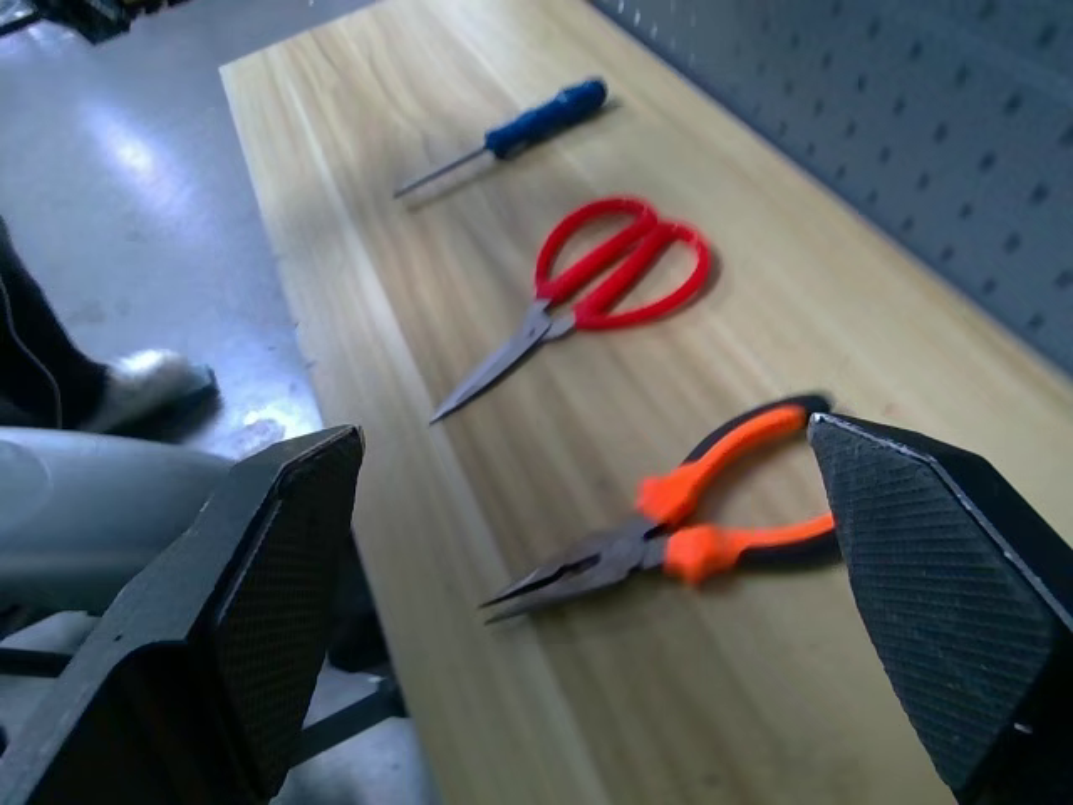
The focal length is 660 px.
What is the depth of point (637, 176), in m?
0.383
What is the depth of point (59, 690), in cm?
5.4
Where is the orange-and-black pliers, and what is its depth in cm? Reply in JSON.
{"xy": [698, 552], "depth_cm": 24.5}
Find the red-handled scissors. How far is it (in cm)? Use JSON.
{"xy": [634, 250], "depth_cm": 34.7}
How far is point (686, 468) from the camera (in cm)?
26.6
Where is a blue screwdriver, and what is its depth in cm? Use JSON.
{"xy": [579, 101], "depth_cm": 42.6}
